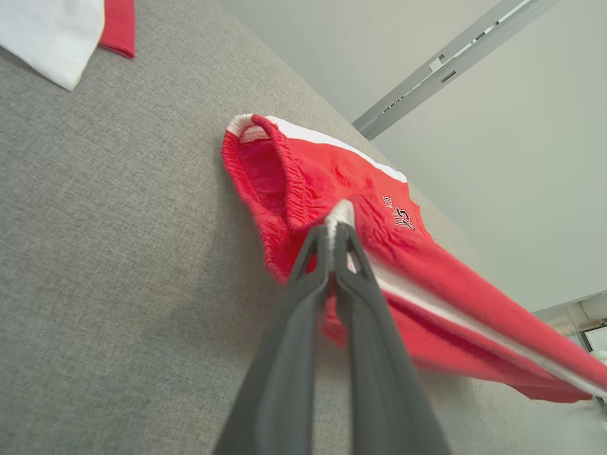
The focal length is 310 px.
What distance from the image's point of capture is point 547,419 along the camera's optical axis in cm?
47.3

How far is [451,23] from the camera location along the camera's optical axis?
594mm

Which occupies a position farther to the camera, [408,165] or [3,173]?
[408,165]

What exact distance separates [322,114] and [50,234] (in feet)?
1.037

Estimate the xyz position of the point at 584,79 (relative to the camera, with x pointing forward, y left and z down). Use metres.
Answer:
(0.627, -0.634, -0.334)

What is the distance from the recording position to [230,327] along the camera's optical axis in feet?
0.599

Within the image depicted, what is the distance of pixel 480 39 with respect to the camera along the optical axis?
2.001 feet

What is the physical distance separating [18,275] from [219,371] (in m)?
0.102

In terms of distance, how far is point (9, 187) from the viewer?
0.140 meters

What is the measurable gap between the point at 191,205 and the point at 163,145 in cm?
4.4

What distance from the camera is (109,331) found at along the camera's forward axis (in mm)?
146

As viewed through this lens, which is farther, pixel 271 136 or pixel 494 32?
pixel 494 32

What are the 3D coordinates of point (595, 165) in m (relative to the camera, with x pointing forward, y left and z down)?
(0.766, -0.794, -0.169)

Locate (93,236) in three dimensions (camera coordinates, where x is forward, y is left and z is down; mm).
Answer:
(155, 103, 4)

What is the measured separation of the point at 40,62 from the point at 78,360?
155 mm

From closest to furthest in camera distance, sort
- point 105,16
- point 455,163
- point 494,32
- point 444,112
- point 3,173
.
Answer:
point 3,173 < point 105,16 < point 494,32 < point 444,112 < point 455,163

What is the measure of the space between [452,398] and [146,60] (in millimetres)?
399

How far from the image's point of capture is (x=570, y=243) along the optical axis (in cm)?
98.5

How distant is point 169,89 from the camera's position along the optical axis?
223 millimetres

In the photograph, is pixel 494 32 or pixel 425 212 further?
pixel 494 32

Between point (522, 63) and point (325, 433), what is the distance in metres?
0.804

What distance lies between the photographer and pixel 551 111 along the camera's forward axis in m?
0.690

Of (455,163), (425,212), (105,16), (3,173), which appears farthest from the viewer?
(455,163)
